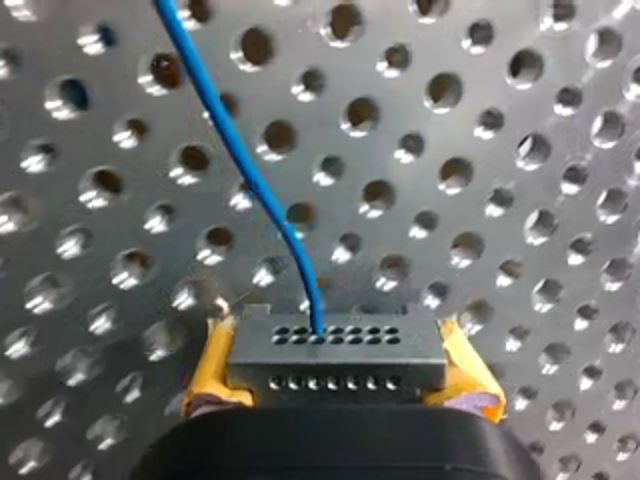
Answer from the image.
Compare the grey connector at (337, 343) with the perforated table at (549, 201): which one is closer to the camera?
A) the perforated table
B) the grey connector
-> B) the grey connector
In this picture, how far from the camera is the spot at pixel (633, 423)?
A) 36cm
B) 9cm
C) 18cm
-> C) 18cm
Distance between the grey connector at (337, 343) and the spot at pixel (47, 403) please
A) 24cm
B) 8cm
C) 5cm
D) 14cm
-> B) 8cm
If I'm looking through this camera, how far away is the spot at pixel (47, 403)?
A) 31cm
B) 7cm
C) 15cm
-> C) 15cm
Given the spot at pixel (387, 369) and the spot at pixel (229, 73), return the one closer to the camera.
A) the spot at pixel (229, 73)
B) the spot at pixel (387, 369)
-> B) the spot at pixel (387, 369)
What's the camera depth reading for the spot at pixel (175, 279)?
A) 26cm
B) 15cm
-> B) 15cm
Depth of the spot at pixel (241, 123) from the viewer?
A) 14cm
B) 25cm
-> A) 14cm
